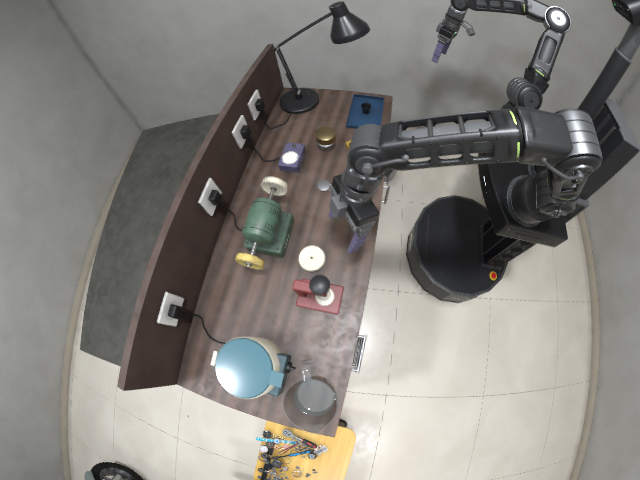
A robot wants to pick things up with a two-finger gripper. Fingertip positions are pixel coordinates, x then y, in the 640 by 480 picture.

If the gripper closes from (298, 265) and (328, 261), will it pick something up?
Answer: Yes

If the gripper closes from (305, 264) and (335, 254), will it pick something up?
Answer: No

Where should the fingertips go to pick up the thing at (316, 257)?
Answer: [[297, 266], [327, 255]]

